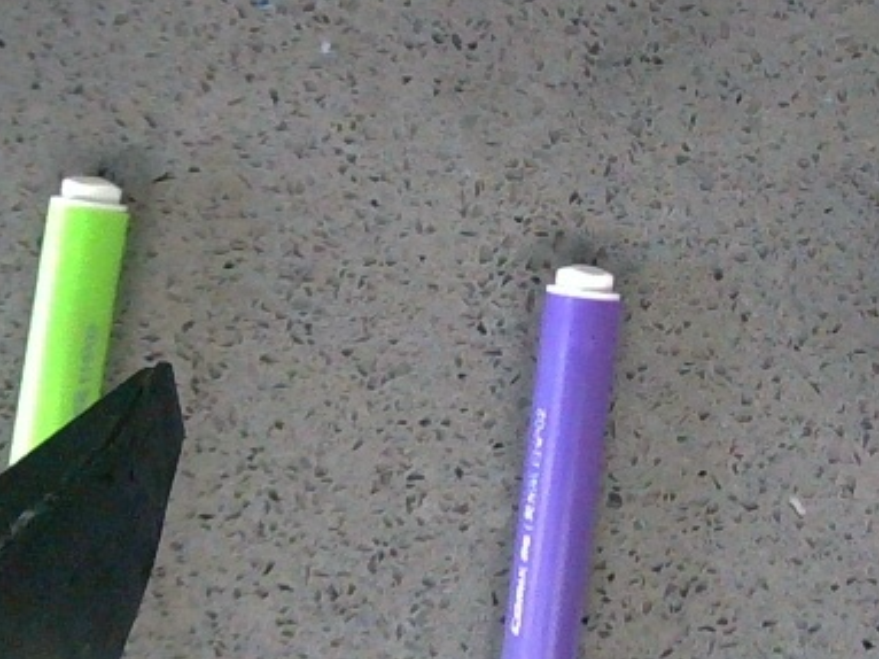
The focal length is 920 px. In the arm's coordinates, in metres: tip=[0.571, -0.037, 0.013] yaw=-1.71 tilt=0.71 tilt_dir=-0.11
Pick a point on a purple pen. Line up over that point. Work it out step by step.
Purple pen: at (556, 497)
Going straight down, the gripper lands at: (502, 397)
Gap right in the image ≈ 0.011 m
Gap up in the image ≈ -0.020 m
Image right, in the arm's axes = (cos(yaw), sin(yaw)) = (cos(-1.71), sin(-1.71)) = (-0.139, -0.990)
Image up, in the arm's axes = (-sin(yaw), cos(yaw)) = (0.990, -0.139)
Move = gap right × image right + gap up × image up = 0.011 × (-0.139, -0.990) + (-0.020) × (0.990, -0.139) = (-0.021, -0.008) m
Target = tip + move = (0.571, -0.037) + (-0.021, -0.008) = (0.550, -0.045) m
Distance to move = √((-0.021)² + (-0.008)²) = 0.022 m
Lined up before moving (within 0.02 m)? 0.022 ≥ 0.02, so no
